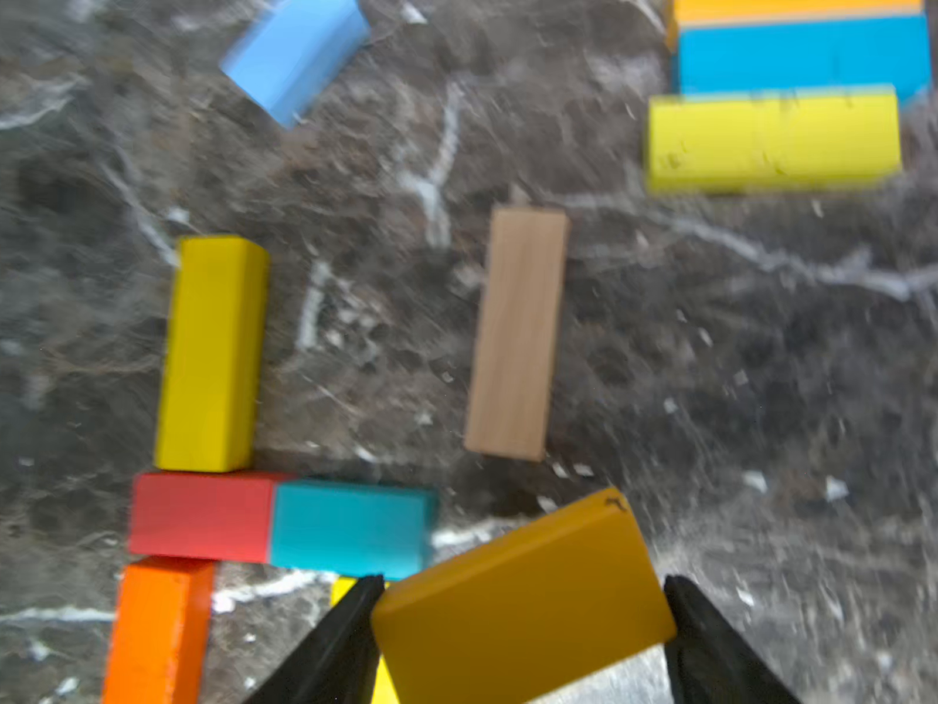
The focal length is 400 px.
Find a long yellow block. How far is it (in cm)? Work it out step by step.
Pixel: (821, 140)
Edges: (646, 145), (900, 139)
Size in the image = sqrt((900 - 646)^2 + (145 - 139)^2) = 254 px
True size ≈ 9.1 cm
Depth = focal length * true size / size in the image = 400 * 9.1 / 254 = 14.3 cm
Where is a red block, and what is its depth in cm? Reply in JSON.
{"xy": [204, 517], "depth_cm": 15.5}
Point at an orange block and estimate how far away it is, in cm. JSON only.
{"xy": [160, 629], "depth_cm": 15.3}
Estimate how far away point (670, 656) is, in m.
0.09
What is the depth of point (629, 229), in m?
0.17
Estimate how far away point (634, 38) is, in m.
0.17
